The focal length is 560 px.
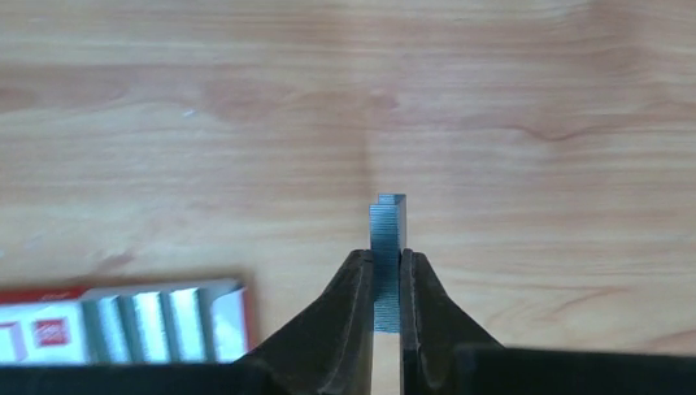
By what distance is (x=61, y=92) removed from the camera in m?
0.18

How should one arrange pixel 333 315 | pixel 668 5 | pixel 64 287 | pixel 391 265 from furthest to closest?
pixel 64 287
pixel 668 5
pixel 391 265
pixel 333 315

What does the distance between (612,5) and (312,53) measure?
100mm

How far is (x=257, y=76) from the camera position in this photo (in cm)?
18.1

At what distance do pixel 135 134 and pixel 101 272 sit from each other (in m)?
0.05

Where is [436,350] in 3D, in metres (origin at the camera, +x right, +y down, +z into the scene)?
(0.014, 0.023, 0.083)

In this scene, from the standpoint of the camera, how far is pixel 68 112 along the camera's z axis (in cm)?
18.2

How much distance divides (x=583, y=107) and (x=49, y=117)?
17.6 centimetres

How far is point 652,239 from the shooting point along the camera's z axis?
0.671 feet

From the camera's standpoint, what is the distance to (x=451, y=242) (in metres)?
0.20

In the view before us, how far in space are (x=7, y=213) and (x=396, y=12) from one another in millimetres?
144

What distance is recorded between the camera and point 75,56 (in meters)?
0.18

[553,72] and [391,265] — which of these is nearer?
[391,265]

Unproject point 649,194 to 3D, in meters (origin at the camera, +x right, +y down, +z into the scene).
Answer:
(0.112, -0.001, 0.199)

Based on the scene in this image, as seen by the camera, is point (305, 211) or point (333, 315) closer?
point (333, 315)

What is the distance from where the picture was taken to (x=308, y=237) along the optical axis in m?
0.20

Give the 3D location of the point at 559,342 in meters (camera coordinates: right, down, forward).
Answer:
(0.085, 0.058, 0.217)

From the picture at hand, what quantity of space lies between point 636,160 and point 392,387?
0.13m

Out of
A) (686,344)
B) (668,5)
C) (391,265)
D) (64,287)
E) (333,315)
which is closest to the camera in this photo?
(333,315)

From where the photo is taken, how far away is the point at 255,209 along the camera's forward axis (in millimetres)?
194

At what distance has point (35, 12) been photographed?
0.17 meters

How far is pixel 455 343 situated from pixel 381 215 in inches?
2.39
